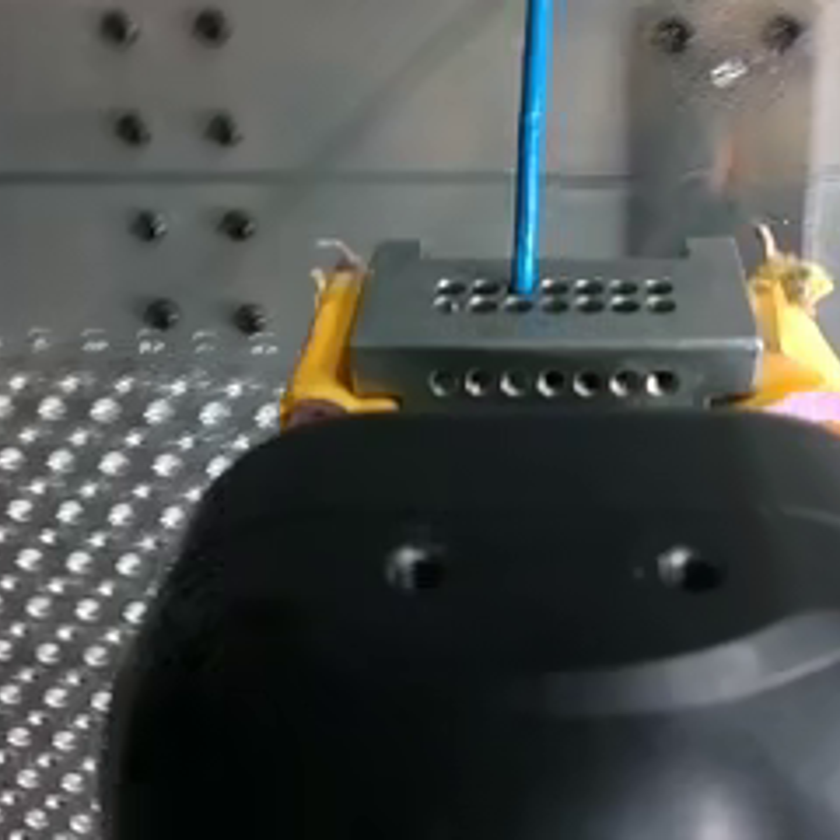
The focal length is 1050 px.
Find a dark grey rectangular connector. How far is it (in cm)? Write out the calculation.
Location: (635, 334)
Edge pixels: (355, 326), (753, 322)
Size in pixels = √((753 − 355)² + (326 − 322)²) = 398 px
True size ≈ 4.7 cm
Distance from the camera = focal length × true size / size in pixels = 1050 × 4.7 / 398 = 12.4 cm
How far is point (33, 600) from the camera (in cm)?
40.3
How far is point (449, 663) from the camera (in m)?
0.071
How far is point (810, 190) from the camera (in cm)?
31.2
